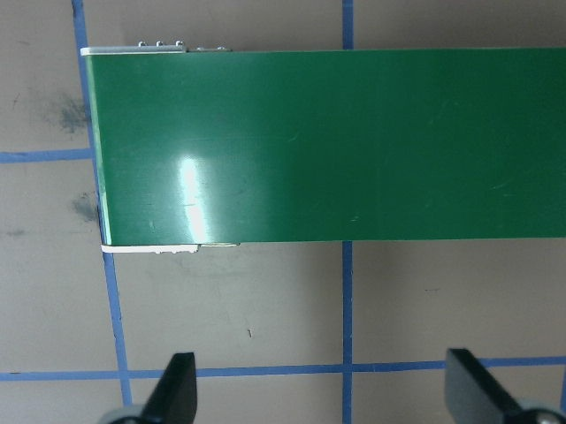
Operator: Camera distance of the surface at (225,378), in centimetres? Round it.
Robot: I'd say 44 centimetres.
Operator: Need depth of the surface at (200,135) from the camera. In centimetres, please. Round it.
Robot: It's about 32 centimetres away.
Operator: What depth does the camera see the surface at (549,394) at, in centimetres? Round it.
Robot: 44 centimetres.
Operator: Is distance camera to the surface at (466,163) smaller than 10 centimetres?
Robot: no
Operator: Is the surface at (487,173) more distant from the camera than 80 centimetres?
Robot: no
